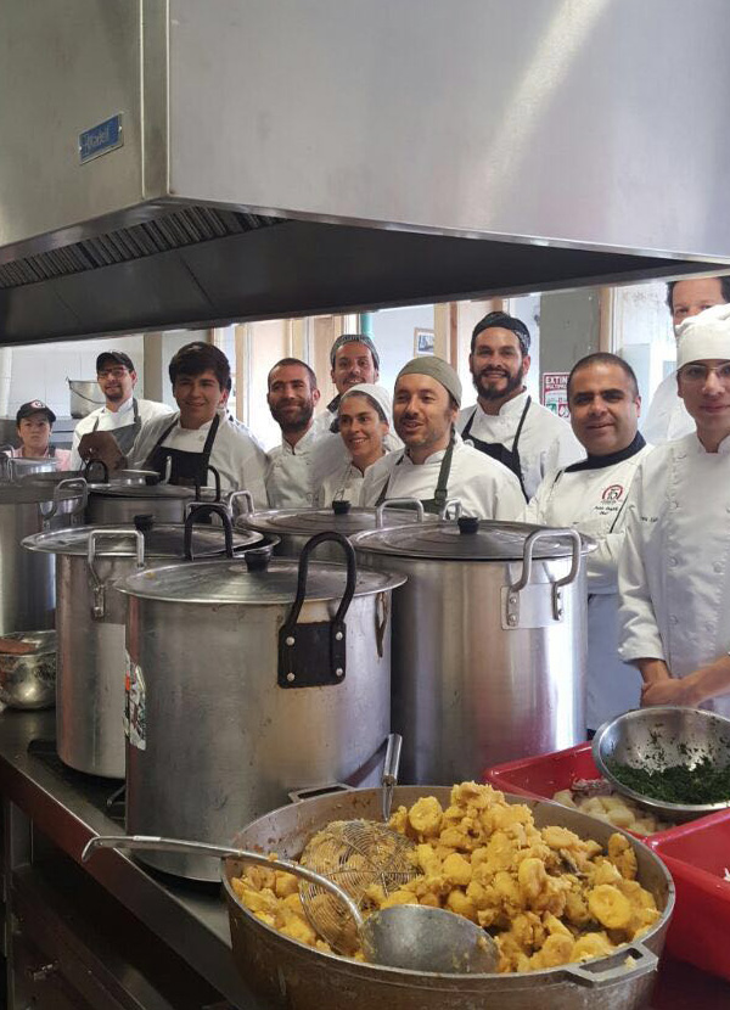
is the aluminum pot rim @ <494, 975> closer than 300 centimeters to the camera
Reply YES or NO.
YES.
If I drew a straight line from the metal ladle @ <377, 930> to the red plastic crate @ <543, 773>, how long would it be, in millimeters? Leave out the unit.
553
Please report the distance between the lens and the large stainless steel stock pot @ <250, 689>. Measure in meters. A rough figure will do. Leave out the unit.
2.09
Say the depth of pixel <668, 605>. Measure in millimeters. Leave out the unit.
3252
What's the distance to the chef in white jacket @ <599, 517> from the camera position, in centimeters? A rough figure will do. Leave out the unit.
368
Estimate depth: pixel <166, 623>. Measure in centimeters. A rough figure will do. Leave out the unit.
212
